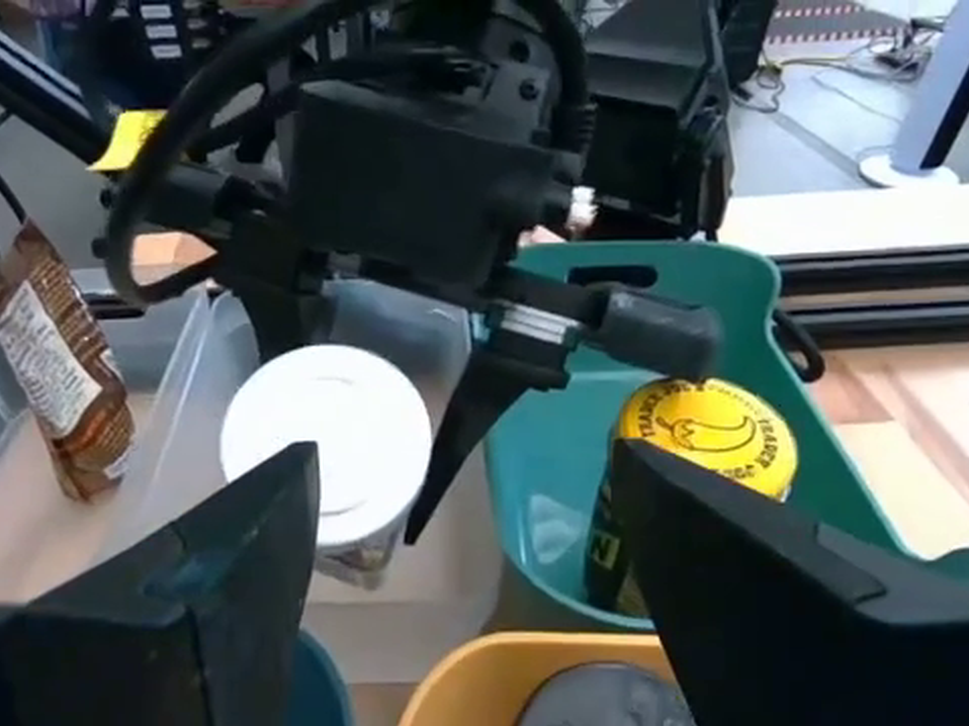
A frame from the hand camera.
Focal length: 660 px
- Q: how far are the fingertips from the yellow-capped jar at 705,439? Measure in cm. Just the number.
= 10
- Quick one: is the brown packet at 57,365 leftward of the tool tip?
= Yep.
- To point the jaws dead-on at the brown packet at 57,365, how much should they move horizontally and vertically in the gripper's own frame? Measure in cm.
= left 16, down 4
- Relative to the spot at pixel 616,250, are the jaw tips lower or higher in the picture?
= Lower.
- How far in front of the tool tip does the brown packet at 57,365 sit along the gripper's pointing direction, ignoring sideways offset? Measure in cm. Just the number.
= 17
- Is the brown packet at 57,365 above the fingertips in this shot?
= Yep.
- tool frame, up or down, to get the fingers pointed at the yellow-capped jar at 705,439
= down
